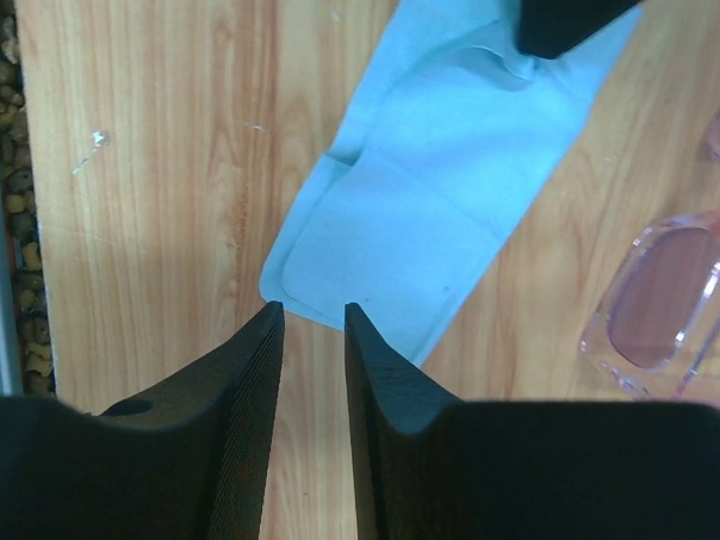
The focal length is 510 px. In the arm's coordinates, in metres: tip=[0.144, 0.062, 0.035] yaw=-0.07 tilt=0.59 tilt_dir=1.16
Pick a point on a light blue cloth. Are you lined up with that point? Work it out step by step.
Light blue cloth: at (467, 111)
Spot straight below the gripper: (298, 287)
Offset right in the image: about 0.055 m
Offset up in the image: about 0.056 m
Image right, in the arm's axes = (cos(yaw), sin(yaw)) = (cos(-0.07), sin(-0.07)) = (0.998, -0.070)
Image up, in the arm's axes = (-sin(yaw), cos(yaw)) = (0.070, 0.998)
Move = offset right * image right + offset up * image up = 0.055 * (0.998, -0.070) + 0.056 * (0.070, 0.998) = (0.059, 0.052) m
Target = tip + move = (0.144, 0.062) + (0.059, 0.052) = (0.203, 0.114) m
Length of the move = sqrt(0.059^2 + 0.052^2) = 0.079 m
Lined up (within 0.02 m)? 0.079 >= 0.02, so no
